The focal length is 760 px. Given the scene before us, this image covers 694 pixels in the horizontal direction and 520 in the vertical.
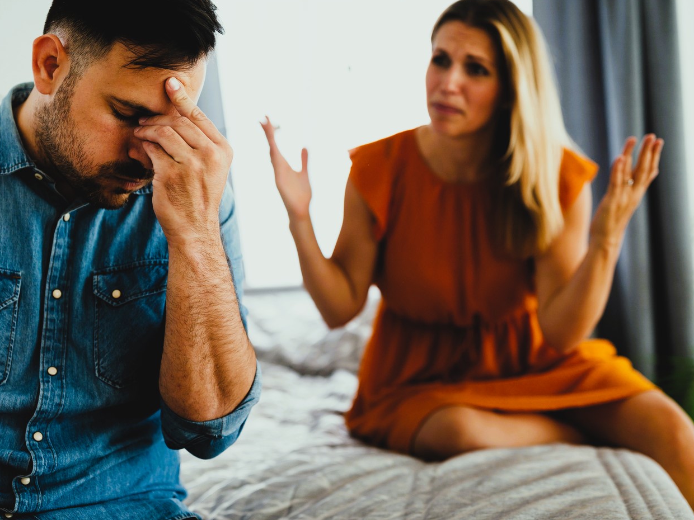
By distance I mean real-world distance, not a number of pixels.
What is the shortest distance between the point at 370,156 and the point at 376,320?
1.27 ft

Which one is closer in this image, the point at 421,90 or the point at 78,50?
the point at 78,50

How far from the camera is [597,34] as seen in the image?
2384 millimetres

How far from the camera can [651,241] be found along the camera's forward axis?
2.35 meters

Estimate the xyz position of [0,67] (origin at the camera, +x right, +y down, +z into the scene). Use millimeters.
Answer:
(-1191, -662, 2559)

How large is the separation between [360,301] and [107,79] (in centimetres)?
87

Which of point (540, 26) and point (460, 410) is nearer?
point (460, 410)

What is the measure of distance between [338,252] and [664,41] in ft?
4.27

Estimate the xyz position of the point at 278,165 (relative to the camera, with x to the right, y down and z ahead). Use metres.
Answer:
(-0.14, -0.19, 1.52)

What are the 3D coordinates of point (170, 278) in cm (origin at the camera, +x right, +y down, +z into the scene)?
(-23, 2, 96)

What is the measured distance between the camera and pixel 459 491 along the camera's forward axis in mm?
1178

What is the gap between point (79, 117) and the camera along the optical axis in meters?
0.95

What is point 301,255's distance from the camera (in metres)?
1.57

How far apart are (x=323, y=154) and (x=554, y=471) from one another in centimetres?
125

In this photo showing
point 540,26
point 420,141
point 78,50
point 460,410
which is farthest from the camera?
point 540,26

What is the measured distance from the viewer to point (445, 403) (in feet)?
4.97

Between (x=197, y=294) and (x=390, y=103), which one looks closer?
(x=197, y=294)

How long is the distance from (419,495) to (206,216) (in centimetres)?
56

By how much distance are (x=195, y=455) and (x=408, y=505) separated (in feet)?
1.13

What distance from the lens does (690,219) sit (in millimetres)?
2332

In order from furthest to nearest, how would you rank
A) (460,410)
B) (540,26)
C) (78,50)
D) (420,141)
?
(540,26) > (420,141) > (460,410) > (78,50)

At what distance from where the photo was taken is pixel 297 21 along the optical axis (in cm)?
239

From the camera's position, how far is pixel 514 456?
1.33 meters
